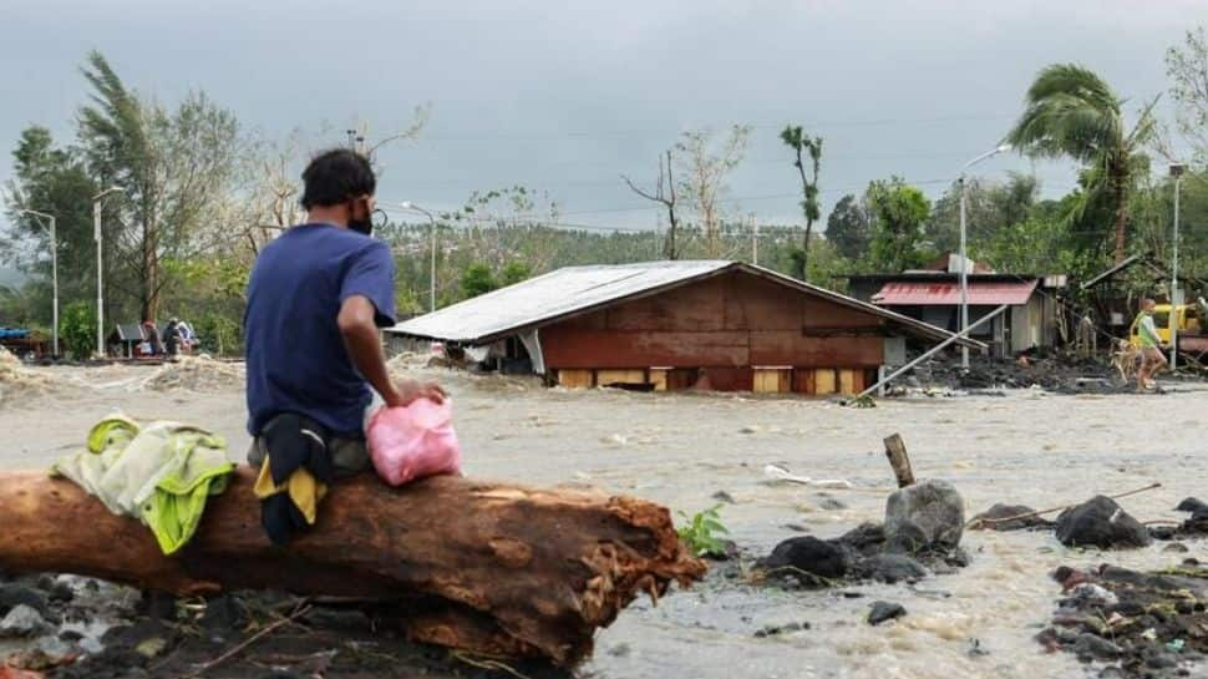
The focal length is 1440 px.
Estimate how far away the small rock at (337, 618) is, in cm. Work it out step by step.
Endpoints: (304, 617), (370, 621)
Physical span: about 28.8 cm
Span in the image = sqrt((370 - 304)^2 + (621 - 617)^2) = 66 px
Distance from the camera = focal length * physical span / span in the image = 1440 * 28.8 / 66 = 628.4 cm
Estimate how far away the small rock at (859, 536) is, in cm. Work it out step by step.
Endpoints: (845, 548), (883, 526)
Physical span: about 27.0 cm
Span in the image = sqrt((883 - 845)^2 + (548 - 526)^2) = 44 px
Distance from the camera = focal length * physical span / span in the image = 1440 * 27.0 / 44 = 883.6 cm
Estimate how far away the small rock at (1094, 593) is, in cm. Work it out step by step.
Endpoints: (1070, 590), (1118, 600)
Physical span: about 24.4 cm
Span in the image = sqrt((1118 - 1070)^2 + (600 - 590)^2) = 49 px
Distance from the camera = focal length * physical span / span in the image = 1440 * 24.4 / 49 = 717.1 cm
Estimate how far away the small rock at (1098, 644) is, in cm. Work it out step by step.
Endpoints: (1075, 644), (1121, 650)
Physical span: about 20.6 cm
Span in the image = sqrt((1121 - 1075)^2 + (650 - 644)^2) = 46 px
Distance from the camera = focal length * physical span / span in the image = 1440 * 20.6 / 46 = 644.9 cm
